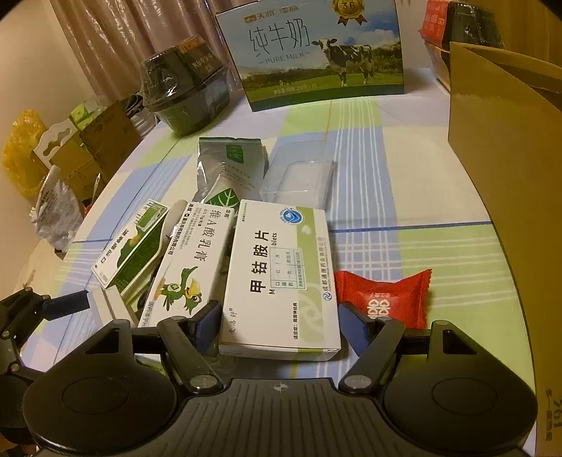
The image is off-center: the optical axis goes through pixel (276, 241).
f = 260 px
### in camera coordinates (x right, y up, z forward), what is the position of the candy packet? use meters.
[0.066, -0.035, 0.153]

